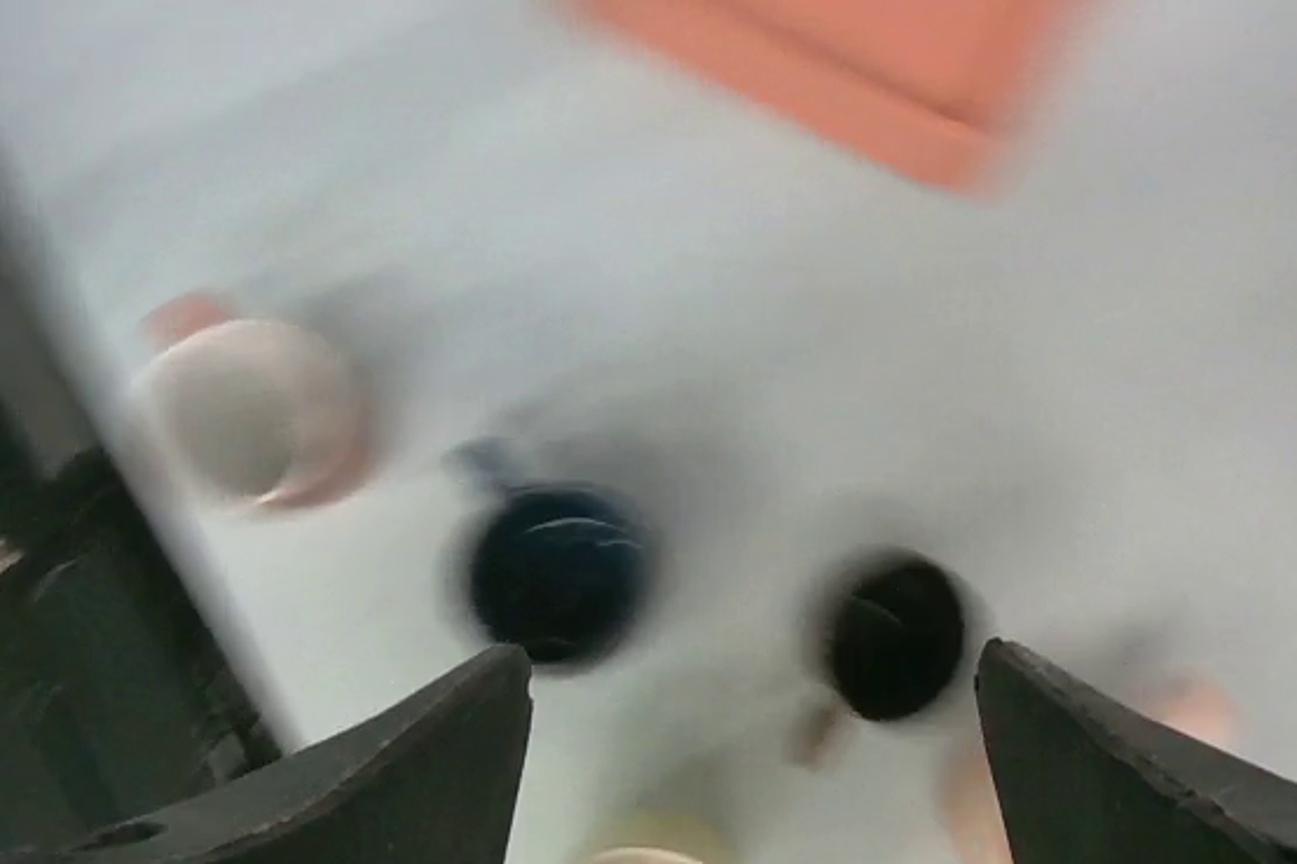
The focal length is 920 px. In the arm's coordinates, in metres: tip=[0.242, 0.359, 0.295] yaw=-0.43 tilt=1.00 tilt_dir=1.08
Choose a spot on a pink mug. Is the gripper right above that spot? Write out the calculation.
Pink mug: at (246, 410)
Where the gripper would land: (705, 660)
Gap right in the image ≈ -0.174 m
Gap up in the image ≈ 0.094 m
Image right, in the arm's axes = (cos(yaw), sin(yaw)) = (cos(-0.43), sin(-0.43)) = (0.909, -0.417)
Image up, in the arm's axes = (-sin(yaw), cos(yaw)) = (0.417, 0.909)
Move = gap right × image right + gap up × image up = -0.174 × (0.909, -0.417) + 0.094 × (0.417, 0.909) = (-0.119, 0.158) m
New position = tip + move = (0.242, 0.359) + (-0.119, 0.158) = (0.123, 0.517) m
Distance to move = √((-0.119)² + 0.158²) = 0.198 m
Lined up (within 0.02 m)? 0.198 ≥ 0.02, so no
